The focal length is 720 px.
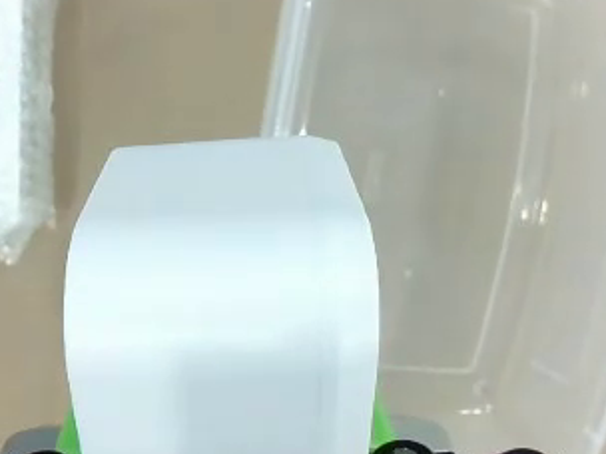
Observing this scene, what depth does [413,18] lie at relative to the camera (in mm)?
418

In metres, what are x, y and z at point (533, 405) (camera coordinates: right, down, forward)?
(0.145, 0.112, 0.434)

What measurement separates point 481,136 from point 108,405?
1.234 feet

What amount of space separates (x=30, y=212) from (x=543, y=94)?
31.1 centimetres

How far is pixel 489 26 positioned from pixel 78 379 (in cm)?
38.8

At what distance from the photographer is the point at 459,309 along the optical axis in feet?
1.497

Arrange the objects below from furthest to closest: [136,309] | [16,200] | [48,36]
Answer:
[48,36] > [16,200] > [136,309]

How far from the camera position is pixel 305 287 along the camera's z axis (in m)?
0.093

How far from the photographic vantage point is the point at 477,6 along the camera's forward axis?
0.421 meters

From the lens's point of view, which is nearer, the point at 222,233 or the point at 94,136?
the point at 222,233

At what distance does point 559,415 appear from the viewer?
0.405m

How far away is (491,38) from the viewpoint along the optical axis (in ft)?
1.397

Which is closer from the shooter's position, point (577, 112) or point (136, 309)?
point (136, 309)

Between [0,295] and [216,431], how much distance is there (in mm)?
373

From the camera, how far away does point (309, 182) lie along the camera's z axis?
0.111 meters

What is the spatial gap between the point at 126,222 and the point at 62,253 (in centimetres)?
34.9

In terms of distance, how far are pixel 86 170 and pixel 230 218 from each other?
0.340m

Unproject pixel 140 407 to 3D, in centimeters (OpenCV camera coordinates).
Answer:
(-2.2, 2.5, 9.5)

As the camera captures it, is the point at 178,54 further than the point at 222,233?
Yes

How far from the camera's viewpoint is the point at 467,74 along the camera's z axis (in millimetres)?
429

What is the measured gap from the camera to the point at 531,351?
1.480ft

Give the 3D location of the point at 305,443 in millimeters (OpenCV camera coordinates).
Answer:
(1, 30, 100)

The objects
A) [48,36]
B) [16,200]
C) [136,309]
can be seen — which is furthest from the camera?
[48,36]
